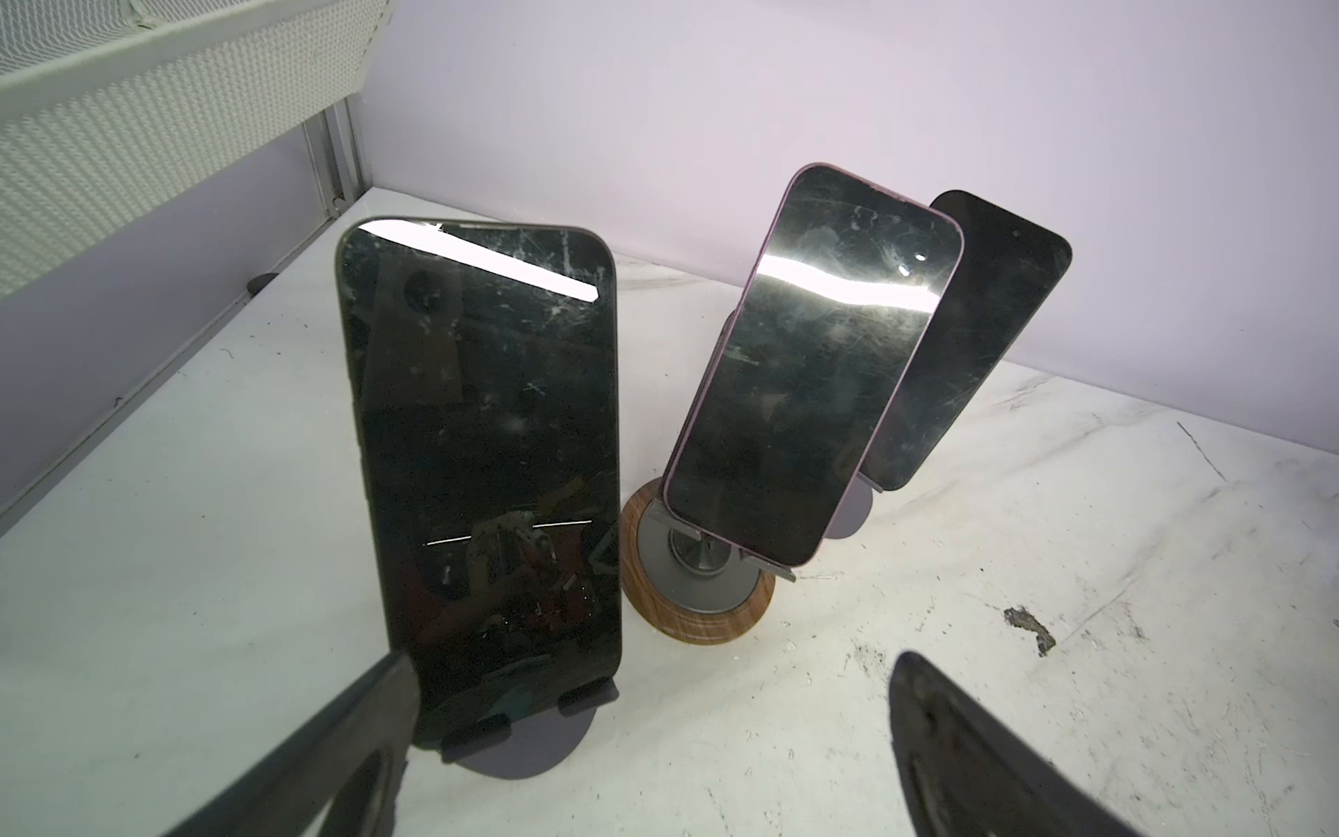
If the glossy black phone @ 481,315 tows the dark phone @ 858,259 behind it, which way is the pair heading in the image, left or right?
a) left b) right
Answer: a) left
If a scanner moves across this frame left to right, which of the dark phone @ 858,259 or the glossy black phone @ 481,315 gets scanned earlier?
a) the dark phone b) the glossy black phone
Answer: b) the glossy black phone
